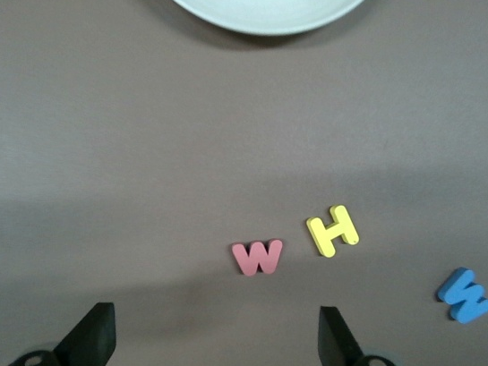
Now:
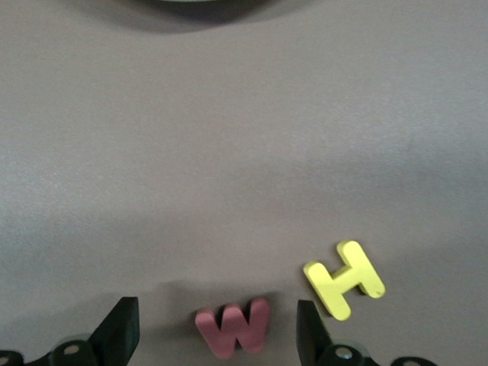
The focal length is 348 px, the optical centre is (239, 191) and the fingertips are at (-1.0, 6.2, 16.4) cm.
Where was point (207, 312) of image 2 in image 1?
[240, 244]
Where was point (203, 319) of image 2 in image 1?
[238, 248]
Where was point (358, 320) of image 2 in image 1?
[339, 259]
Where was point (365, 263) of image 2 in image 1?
[348, 221]
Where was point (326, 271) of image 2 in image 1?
[322, 224]
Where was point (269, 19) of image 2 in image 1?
[300, 48]
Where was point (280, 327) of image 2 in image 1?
[287, 259]
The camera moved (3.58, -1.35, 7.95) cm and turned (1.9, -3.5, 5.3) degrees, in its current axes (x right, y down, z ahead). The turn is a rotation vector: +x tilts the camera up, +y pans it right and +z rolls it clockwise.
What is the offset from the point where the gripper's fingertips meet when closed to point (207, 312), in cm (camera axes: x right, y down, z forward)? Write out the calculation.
In image 1: (240, 244)
Lens distortion: small
Corrected for the turn = (240, 244) rotated by (-1.9, 3.5, -5.3) degrees = (267, 255)
Parallax in x = 267 − 207 = 60 px
Pixels from centre = 267 − 239 = 28 px
Depth = (focal length × move right − pixels from centre × move ahead) ÷ parallax = (348 × 3.58 − 28 × 7.95) ÷ 60 = (1245.84 − 222.6) ÷ 60 = 1023.24 ÷ 60 = 17.1 cm
Right of the camera = (x − centre x) × depth ÷ focal length = (207 − 239) × 17.1 ÷ 348 = -1.6 cm
Down from the camera = (y − centre y) × depth ÷ focal length = (312 − 191) × 17.1 ÷ 348 = 5.9 cm
Offset = (right, down, depth) − fingertips = (-1.6, 5.9, 17.1) − (-1.0, 6.2, 16.4) = (-0.6, -0.3, 0.7) cm
Between the fingers? maybe
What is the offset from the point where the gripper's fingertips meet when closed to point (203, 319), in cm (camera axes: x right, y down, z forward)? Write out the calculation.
In image 1: (238, 248)
Lens distortion: small
Corrected for the turn = (238, 248) rotated by (-1.9, 3.5, -5.3) degrees = (265, 259)
Parallax in x = 265 − 203 = 62 px
Pixels from centre = 265 − 239 = 26 px
Depth = (focal length × move right − pixels from centre × move ahead) ÷ parallax = (348 × 3.58 − 26 × 7.95) ÷ 62 = (1245.84 − 206.7) ÷ 62 = 1039.14 ÷ 62 = 16.8 cm
Right of the camera = (x − centre x) × depth ÷ focal length = (203 − 239) × 16.8 ÷ 348 = -1.7 cm
Down from the camera = (y − centre y) × depth ÷ focal length = (319 − 191) × 16.8 ÷ 348 = 6.2 cm
Offset = (right, down, depth) − fingertips = (-1.7, 6.2, 16.8) − (-1.0, 6.2, 16.4) = (-0.7, 0.0, 0.4) cm
Between the fingers? yes
